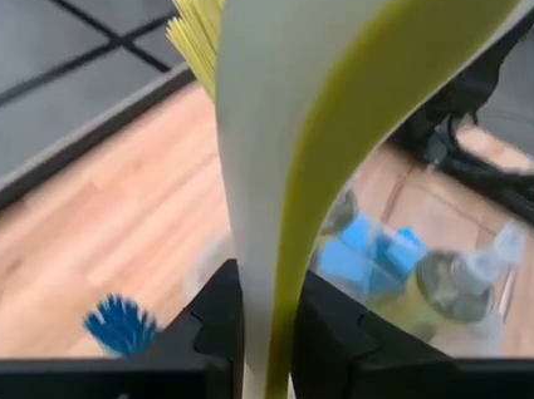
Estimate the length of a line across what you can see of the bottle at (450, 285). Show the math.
Physical span ~ 6.2 cm
Edge pixels: (438, 249), (465, 326)
Span in pixels = sqrt((465 - 438)**2 + (326 - 249)**2) = 82 px
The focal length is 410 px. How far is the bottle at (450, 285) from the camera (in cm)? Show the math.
Depth = focal length * physical span / span in pixels = 410 * 6.2 / 82 = 31.0 cm
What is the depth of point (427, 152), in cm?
69.2
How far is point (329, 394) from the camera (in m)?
0.069
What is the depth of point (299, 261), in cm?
8.7
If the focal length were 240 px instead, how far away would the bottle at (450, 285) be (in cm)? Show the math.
Depth = focal length * physical span / span in pixels = 240 * 6.2 / 82 = 18.1 cm
